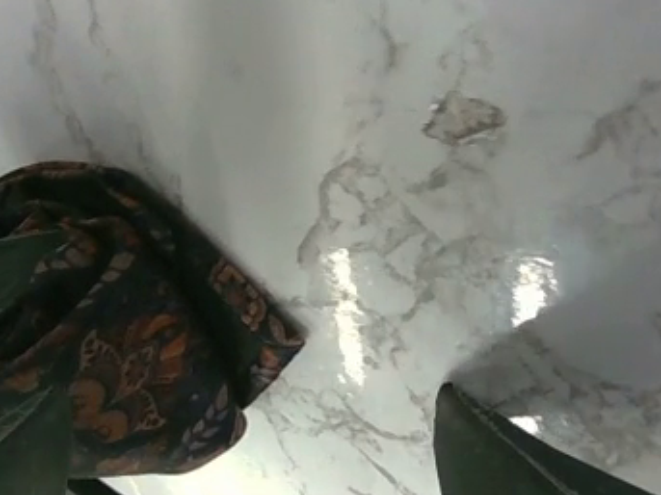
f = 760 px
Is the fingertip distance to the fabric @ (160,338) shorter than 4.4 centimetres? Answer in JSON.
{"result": true}

